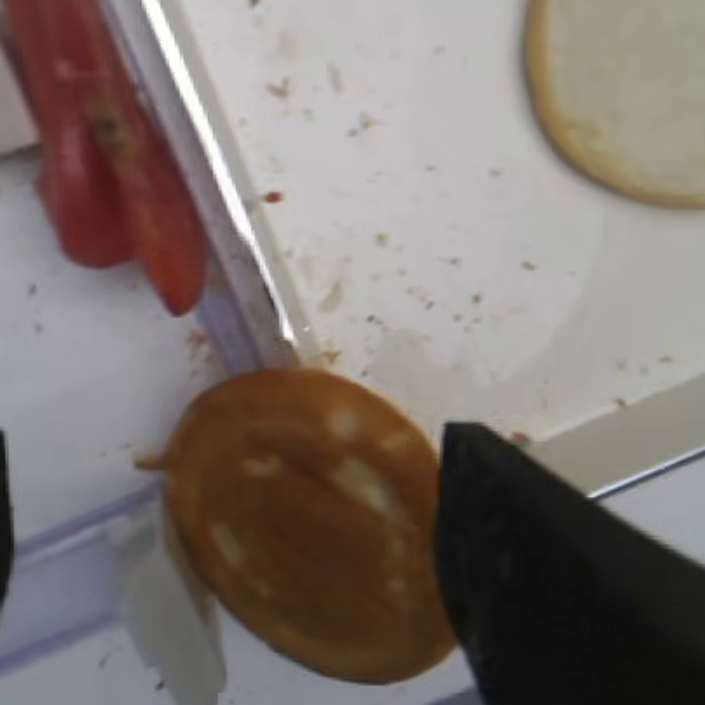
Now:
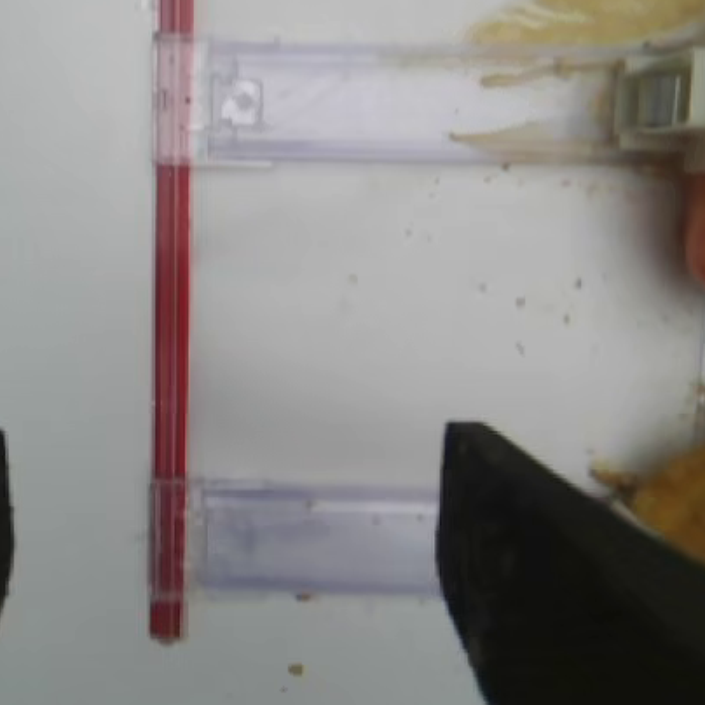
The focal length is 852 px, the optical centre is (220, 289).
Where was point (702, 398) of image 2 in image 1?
[205, 348]
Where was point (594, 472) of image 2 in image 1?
[137, 463]
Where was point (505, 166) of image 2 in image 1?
out of view
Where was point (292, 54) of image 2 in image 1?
out of view
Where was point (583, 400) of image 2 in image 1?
[94, 399]
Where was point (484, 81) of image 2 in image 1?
out of view
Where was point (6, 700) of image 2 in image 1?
out of view
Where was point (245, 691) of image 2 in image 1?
out of view
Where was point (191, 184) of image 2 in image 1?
out of view
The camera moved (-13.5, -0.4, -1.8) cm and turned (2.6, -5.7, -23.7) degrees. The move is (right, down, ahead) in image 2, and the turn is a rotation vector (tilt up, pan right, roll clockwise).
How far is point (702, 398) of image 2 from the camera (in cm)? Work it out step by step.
Match in image 1: (205, 348)
Lens distortion: small
With the camera's turn undone = (205, 348) rotated by (-2.6, 5.7, 23.7) degrees = (257, 392)
Shift in x = 257 - 702 = -445 px
Pixels from centre = 257 - 220 = 37 px
Depth = (focal length · move right - pixels from centre · move ahead) / shift = (852 · (-13.5) - 37 · (-1.8)) / (-445) = (-11502 - (-66.6)) / (-445) = -11435.4 / (-445) = 25.7 cm
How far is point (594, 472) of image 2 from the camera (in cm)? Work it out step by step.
Match in image 1: (137, 463)
Lens distortion: small
With the camera's turn undone = (137, 463) rotated by (-2.6, 5.7, 23.7) degrees = (149, 470)
Shift in x = 149 - 594 = -445 px
Pixels from centre = 149 - 220 = -71 px
Depth = (focal length · move right - pixels from centre · move ahead) / shift = (852 · (-13.5) - (-71) · (-1.8)) / (-445) = (-11502 - 127.8) / (-445) = -11629.8 / (-445) = 26.1 cm
